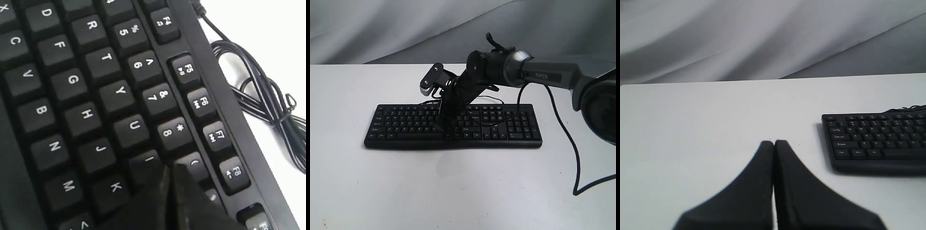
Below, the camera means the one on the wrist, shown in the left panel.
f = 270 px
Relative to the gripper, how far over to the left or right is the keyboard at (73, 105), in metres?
left 0.047 metres
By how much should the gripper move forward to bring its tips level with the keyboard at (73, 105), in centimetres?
approx. 2.8 centimetres
